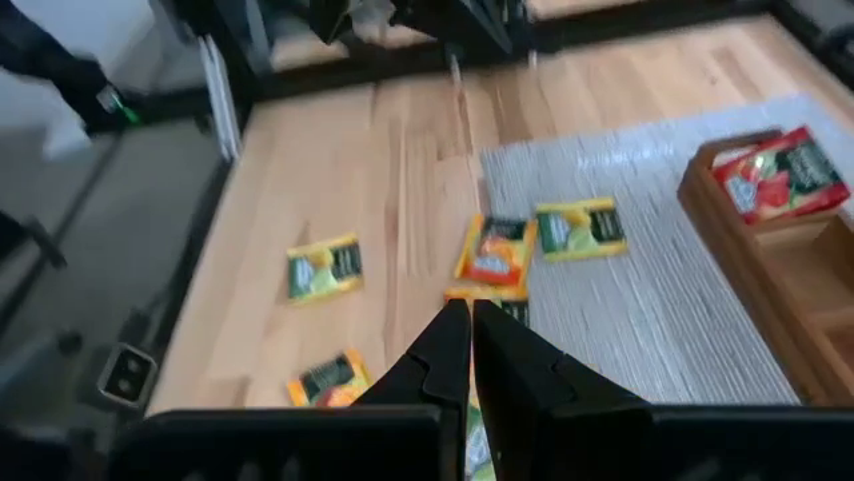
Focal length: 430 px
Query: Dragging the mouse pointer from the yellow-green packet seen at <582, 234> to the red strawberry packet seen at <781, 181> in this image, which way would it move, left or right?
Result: Right
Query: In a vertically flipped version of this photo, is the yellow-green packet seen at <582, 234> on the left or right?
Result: Right
